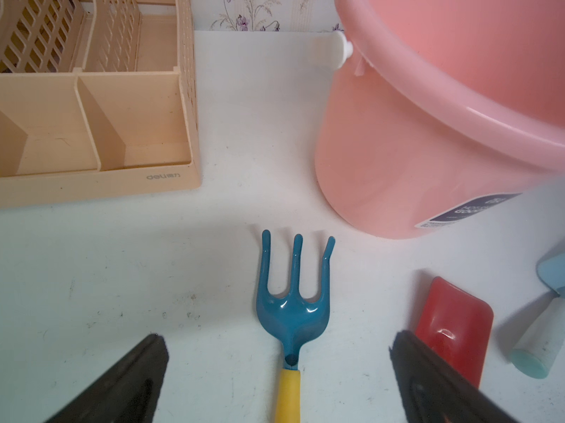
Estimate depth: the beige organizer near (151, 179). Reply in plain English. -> About 23.5 cm.
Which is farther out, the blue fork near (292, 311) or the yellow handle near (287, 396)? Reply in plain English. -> the blue fork
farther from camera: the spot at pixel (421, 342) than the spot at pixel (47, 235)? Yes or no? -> No.
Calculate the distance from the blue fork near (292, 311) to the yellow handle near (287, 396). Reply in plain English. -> It's about 6.0 cm.
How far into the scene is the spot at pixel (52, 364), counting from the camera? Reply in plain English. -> Estimated at 19.3 cm.
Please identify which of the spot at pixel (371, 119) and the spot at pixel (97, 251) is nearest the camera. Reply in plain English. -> The spot at pixel (371, 119).
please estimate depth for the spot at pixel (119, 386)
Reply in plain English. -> 6.9 cm or so.
